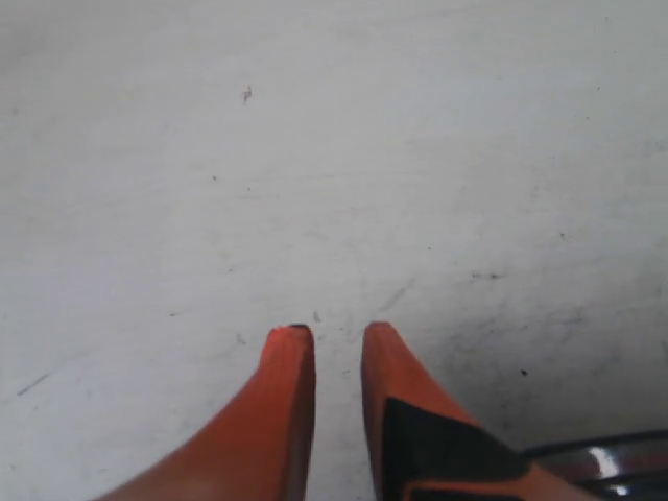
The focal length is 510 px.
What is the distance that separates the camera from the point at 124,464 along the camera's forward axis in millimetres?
173

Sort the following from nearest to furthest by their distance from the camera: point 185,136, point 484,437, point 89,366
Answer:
point 484,437 → point 89,366 → point 185,136

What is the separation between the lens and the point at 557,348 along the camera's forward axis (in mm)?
186

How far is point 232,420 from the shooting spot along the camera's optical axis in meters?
0.077

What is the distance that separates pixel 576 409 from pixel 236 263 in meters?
0.131

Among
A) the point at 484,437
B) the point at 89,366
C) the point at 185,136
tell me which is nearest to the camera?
the point at 484,437

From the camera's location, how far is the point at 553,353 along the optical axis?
0.185m

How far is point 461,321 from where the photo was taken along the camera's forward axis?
0.188m

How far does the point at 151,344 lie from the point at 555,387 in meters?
0.144

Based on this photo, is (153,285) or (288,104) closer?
(153,285)

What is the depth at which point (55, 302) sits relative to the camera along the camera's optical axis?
0.189 metres

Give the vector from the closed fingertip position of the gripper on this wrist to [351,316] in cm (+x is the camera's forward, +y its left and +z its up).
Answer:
(6.9, -0.5, -0.1)

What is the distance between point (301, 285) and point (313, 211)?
1.17 inches

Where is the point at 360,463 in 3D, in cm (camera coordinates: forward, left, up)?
(17.4, -0.9, -8.0)

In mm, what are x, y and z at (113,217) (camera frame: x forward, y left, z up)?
(198, 84, 4)

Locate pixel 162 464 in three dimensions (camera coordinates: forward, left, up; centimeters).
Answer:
(6.5, 2.1, -3.0)

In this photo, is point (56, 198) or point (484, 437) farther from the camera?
point (56, 198)

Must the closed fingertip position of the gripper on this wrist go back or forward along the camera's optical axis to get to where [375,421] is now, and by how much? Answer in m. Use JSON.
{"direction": "back", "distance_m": 0.022}

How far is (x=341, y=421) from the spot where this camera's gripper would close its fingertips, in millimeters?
68

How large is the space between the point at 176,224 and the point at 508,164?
0.437 feet

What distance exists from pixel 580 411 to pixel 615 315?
0.037 m

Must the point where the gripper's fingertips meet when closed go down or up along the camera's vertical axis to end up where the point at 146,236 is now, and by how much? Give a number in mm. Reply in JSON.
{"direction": "up", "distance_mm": 28}

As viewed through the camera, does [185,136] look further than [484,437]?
Yes

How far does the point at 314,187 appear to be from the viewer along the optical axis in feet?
0.667

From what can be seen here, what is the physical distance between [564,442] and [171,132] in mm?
185

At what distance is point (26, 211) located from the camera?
198 mm

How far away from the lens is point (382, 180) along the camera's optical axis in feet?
0.672
